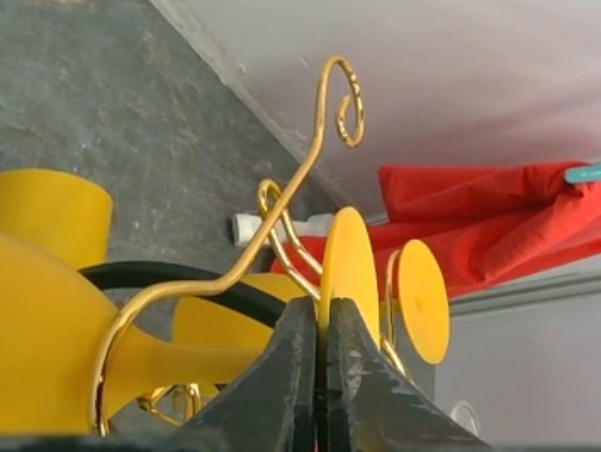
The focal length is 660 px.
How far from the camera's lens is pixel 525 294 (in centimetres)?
107.2

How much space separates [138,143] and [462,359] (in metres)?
0.703

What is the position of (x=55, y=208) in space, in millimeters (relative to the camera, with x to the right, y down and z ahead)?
(-148, -11, 407)

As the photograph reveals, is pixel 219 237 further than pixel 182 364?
Yes

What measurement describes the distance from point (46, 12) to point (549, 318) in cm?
85.2

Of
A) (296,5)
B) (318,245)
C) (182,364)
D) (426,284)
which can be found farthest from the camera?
(318,245)

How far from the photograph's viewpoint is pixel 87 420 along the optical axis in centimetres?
16.6

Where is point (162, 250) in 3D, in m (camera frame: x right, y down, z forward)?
(-0.123, 0.022, 0.599)

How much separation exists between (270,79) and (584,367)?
643mm

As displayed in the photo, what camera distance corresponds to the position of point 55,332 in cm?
16.3

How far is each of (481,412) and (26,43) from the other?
0.826 m

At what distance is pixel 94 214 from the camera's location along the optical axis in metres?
0.431

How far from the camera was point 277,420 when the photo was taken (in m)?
0.082

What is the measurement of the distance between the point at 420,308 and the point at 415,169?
0.303 m

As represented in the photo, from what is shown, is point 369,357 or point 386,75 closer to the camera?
point 369,357

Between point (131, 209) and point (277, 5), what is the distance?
246 mm

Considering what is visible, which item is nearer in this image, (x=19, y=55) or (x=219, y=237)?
(x=19, y=55)

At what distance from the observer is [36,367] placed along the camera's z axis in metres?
0.159

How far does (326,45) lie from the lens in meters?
0.682

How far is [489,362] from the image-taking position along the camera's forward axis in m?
1.060

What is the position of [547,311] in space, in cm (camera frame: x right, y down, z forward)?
(40.1, 13.9, 105.6)

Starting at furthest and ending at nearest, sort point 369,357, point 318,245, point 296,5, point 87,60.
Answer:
1. point 318,245
2. point 296,5
3. point 87,60
4. point 369,357

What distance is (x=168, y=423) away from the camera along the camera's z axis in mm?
555
